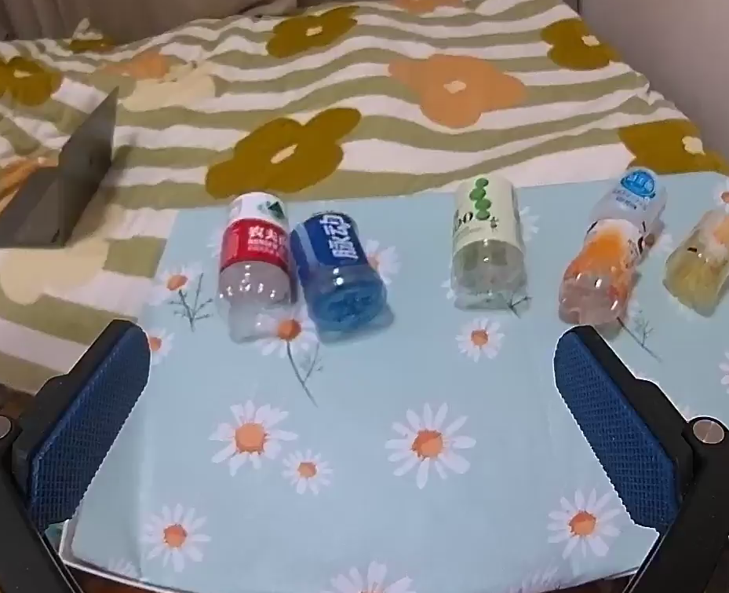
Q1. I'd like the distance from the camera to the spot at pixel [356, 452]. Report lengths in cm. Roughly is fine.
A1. Roughly 35 cm

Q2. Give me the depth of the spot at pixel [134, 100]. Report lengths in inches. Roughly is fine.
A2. Roughly 39 in

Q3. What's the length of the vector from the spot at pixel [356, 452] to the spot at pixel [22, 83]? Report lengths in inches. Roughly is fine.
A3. Roughly 47 in

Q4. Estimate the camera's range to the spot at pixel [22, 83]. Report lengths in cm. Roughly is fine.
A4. Roughly 92 cm

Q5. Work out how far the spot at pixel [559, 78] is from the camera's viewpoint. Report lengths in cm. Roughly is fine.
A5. Roughly 94 cm

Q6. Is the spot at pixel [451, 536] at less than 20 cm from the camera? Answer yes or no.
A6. No

